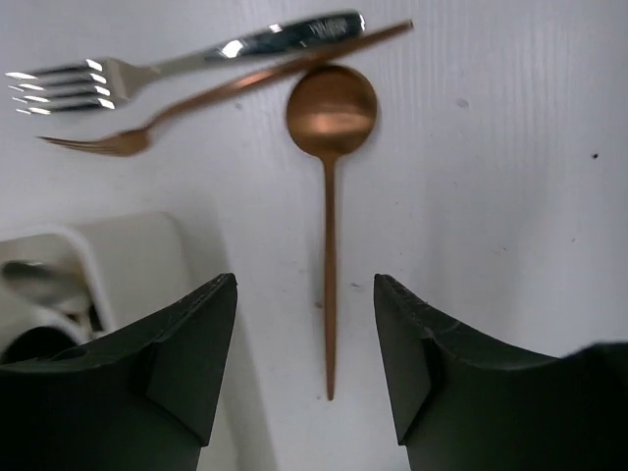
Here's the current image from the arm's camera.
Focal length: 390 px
<question>Where along the depth axis is the surface at 551,119, counting from the camera?
[a] 3.6 inches
[b] 5.4 inches
[c] 8.1 inches</question>
<answer>[c]</answer>
<question>I'd like the distance from the camera to the surface at 155,439.
[a] 3.1 inches
[b] 2.0 inches</question>
<answer>[a]</answer>
<question>So how far away from us is the surface at 11,323 in this picture?
[a] 1.0 inches
[b] 2.2 inches
[c] 4.7 inches
[d] 10.0 inches</question>
<answer>[d]</answer>
<question>For the surface at 426,366 and the surface at 61,78, whose distance to the camera is larger?
[a] the surface at 61,78
[b] the surface at 426,366</question>
<answer>[a]</answer>
<question>At what distance from the camera does the surface at 229,150 appear?
[a] 6.5 inches
[b] 9.2 inches</question>
<answer>[b]</answer>
